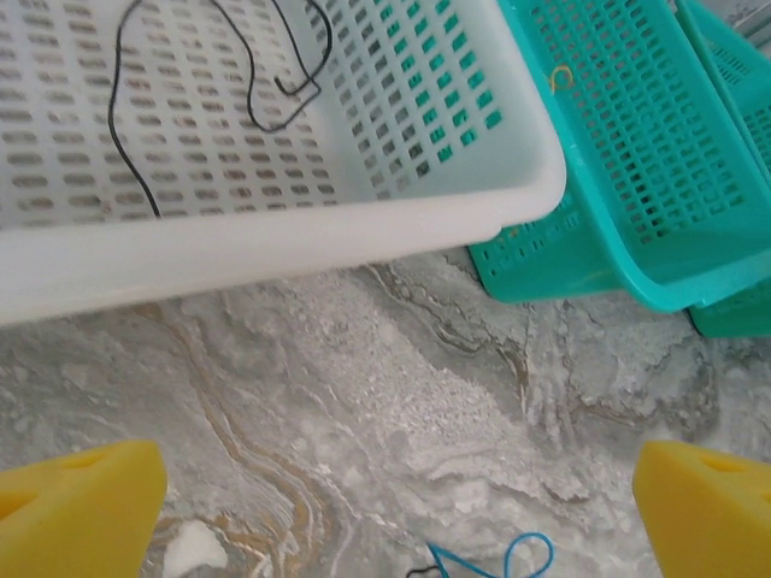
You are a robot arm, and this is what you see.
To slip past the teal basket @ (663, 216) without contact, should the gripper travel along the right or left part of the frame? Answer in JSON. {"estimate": "left"}
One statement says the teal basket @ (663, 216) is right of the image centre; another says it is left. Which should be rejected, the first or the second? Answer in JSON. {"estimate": "the second"}
